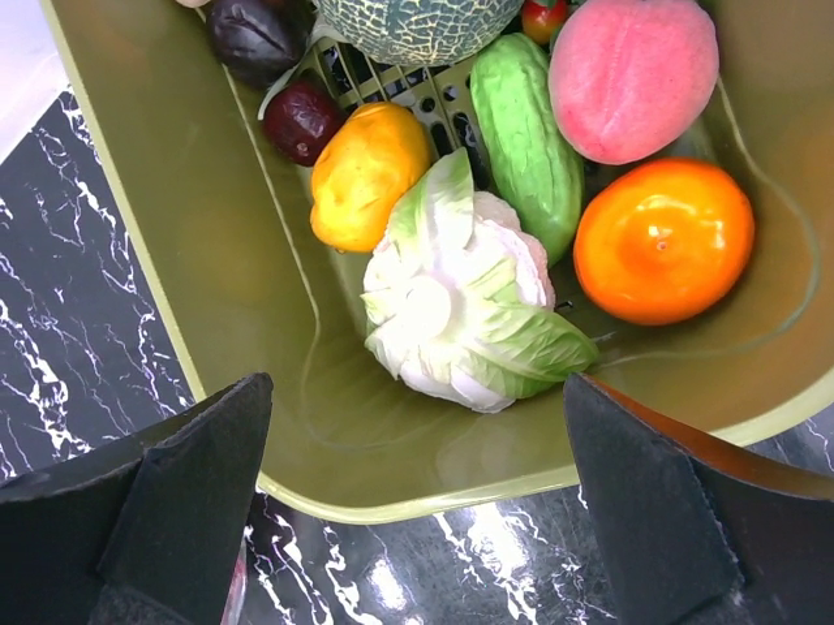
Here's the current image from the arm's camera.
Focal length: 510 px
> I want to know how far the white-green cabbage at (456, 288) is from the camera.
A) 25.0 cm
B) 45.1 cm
A
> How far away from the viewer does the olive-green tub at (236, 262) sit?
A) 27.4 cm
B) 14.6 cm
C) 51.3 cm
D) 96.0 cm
A
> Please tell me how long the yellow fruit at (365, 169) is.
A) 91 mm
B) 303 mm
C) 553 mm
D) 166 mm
A
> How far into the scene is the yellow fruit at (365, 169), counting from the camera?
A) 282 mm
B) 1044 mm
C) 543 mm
A
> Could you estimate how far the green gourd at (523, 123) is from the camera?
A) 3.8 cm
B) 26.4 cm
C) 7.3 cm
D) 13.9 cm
B
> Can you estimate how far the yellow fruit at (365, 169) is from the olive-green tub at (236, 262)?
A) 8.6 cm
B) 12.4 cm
A
